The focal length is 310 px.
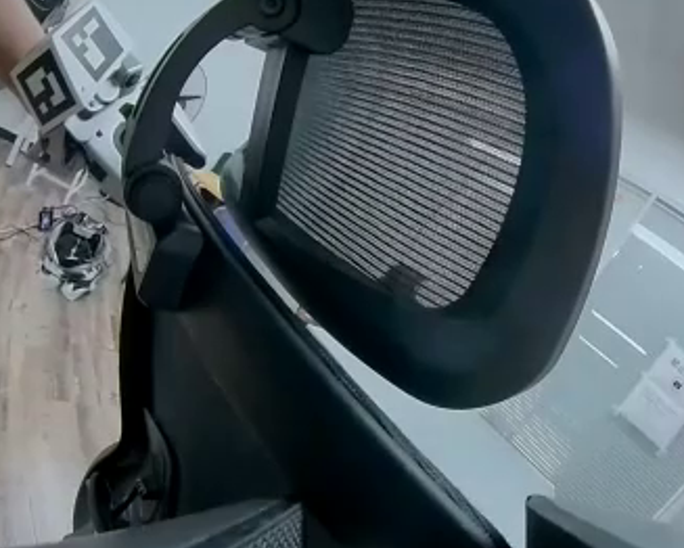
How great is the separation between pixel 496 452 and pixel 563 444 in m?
0.357

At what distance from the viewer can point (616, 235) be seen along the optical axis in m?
1.347

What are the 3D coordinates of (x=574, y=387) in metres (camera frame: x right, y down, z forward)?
(1.142, 0.523, 1.217)

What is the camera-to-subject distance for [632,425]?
3.214 ft

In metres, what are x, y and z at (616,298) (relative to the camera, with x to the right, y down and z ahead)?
(1.374, 0.049, 1.242)

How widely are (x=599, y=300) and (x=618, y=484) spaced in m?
0.963

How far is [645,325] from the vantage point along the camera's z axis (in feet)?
3.634

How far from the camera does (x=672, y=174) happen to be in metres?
1.241

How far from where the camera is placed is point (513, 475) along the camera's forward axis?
1.124 meters

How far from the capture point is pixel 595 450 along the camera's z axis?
1.044m

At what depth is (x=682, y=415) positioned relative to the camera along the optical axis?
84.3 centimetres

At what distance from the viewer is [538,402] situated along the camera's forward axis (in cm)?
129.5

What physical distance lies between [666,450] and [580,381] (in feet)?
1.883

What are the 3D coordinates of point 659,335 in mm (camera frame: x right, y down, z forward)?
(1531, 211, 1045)

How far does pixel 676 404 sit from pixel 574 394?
0.536 m

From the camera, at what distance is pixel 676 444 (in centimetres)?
81.1
